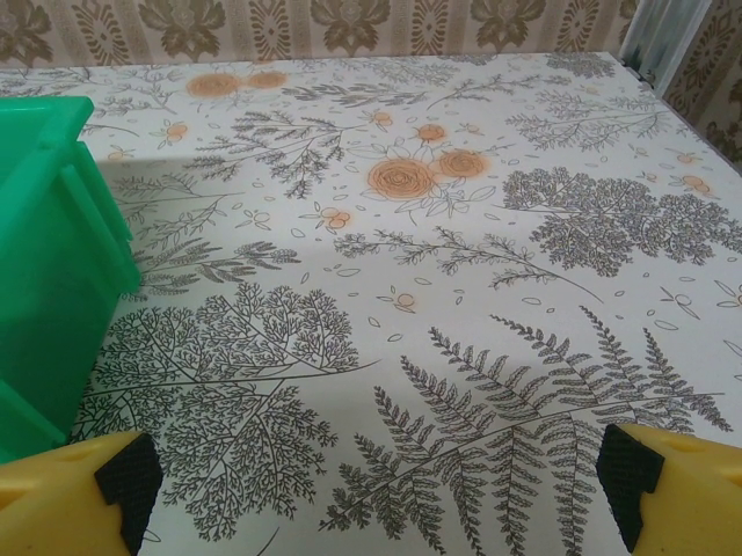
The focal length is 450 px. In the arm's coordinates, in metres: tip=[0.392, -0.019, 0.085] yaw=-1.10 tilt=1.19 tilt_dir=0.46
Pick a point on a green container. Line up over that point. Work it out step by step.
Green container: pixel (67, 266)
Where the gripper would land: (376, 538)
Gap right in the picture ≈ -0.109 m
Gap up in the picture ≈ 0.077 m
Picture right, in the arm's axes = (cos(yaw), sin(yaw)) = (cos(-1.10), sin(-1.10)) = (0.454, -0.891)
Picture up, in the arm's axes = (-sin(yaw), cos(yaw)) = (0.891, 0.454)
Move = gap right · picture right + gap up · picture up = -0.109 · (0.454, -0.891) + 0.077 · (0.891, 0.454) = (0.019, 0.132) m
Target = tip + move = (0.392, -0.019) + (0.019, 0.132) = (0.411, 0.113) m
Distance to move = √(0.019² + 0.132²) = 0.133 m
Already lined up (within 0.02 m)? 0.133 ≥ 0.02, so no
